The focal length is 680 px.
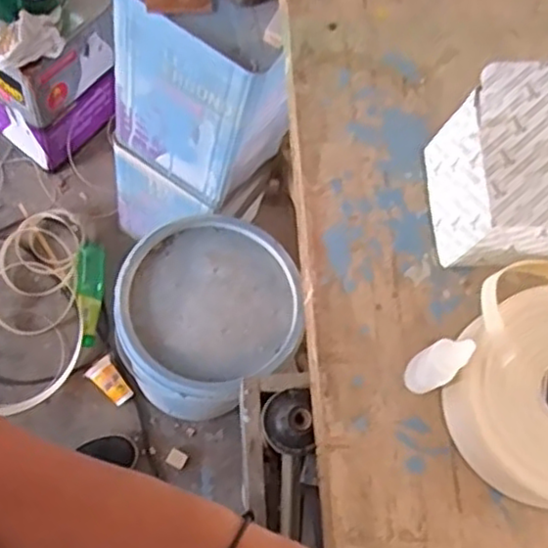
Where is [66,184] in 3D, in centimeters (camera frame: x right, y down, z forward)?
(-47.6, -20.1, 152.6)

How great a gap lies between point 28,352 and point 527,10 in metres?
1.055

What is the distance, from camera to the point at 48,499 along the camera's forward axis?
300 millimetres

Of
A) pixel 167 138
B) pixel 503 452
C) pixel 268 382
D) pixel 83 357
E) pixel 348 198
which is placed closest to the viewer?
pixel 503 452

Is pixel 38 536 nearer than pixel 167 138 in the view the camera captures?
Yes

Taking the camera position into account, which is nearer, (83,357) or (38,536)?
(38,536)

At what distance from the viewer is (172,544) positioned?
0.307 meters

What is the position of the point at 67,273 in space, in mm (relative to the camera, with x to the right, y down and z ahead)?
(-445, 0, 1417)

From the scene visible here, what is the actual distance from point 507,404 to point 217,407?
874 mm

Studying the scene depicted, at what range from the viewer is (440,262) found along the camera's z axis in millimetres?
638

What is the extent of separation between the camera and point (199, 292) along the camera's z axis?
3.586 feet

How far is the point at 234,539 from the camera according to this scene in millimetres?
309

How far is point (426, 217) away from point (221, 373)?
507 millimetres

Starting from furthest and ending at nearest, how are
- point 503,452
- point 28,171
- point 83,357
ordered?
point 28,171, point 83,357, point 503,452

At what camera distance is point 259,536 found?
314 millimetres

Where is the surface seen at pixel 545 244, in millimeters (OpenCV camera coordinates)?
(216, -20, 592)

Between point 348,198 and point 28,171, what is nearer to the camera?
point 348,198

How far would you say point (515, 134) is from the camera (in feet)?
1.937

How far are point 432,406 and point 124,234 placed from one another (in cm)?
100.0

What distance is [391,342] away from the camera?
61.0 cm

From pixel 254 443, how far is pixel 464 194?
32.7 centimetres

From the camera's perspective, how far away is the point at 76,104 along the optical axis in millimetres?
1438

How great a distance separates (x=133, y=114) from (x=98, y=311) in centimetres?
46.0
